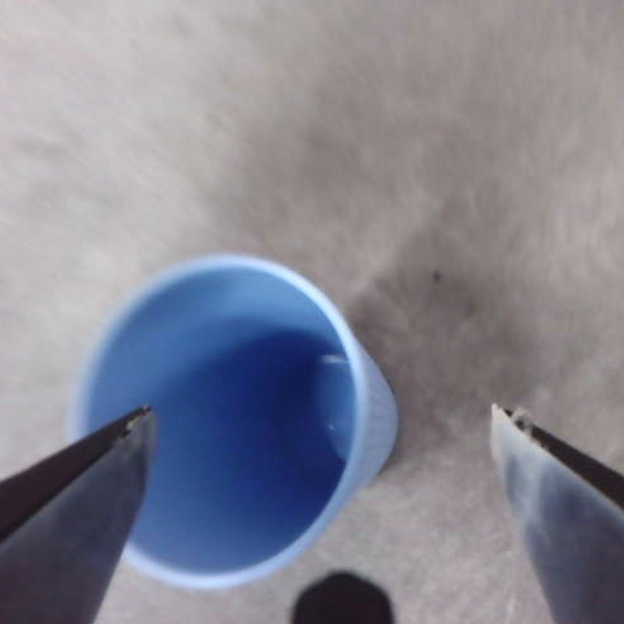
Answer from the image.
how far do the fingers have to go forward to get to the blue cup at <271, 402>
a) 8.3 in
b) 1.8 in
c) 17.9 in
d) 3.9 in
d) 3.9 in
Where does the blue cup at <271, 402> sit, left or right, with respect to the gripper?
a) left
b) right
a) left
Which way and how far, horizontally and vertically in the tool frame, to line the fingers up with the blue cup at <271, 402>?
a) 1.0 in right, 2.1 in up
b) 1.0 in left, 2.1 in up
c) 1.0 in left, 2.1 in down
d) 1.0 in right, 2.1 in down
c) 1.0 in left, 2.1 in down
